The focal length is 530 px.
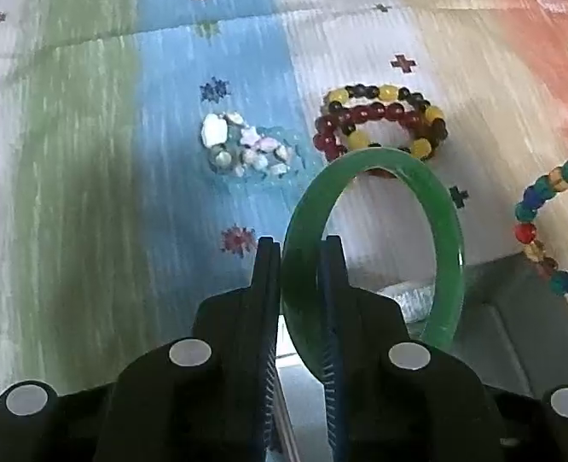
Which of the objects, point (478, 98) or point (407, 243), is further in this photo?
point (478, 98)

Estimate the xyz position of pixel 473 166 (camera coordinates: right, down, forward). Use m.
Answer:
(0.129, -0.040, 0.339)

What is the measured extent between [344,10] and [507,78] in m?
0.144

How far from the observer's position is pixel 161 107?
0.352 meters

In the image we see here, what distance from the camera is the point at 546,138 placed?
0.353m

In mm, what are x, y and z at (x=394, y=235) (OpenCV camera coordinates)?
(67, 4, 318)

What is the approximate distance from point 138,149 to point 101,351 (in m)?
0.137

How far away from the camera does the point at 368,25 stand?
39.0cm

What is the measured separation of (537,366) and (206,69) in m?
0.296

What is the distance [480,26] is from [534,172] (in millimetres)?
144

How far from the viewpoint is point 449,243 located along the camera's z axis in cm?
14.3

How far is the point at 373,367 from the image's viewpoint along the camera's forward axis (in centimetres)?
8.3

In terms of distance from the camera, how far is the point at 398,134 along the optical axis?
13.70 inches

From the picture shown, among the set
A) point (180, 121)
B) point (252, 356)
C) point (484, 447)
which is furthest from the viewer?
point (180, 121)

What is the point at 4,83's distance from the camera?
350 mm

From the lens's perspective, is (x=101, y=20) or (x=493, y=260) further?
(x=101, y=20)

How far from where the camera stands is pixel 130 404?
0.070 meters

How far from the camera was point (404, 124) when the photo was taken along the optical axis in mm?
351

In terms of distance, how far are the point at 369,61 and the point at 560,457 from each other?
0.353 m

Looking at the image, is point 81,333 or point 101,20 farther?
point 101,20

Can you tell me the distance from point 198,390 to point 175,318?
0.698ft

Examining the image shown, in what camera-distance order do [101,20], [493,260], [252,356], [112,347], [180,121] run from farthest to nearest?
[101,20], [180,121], [112,347], [493,260], [252,356]

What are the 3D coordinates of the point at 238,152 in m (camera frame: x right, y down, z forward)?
(-0.030, -0.050, 0.336)
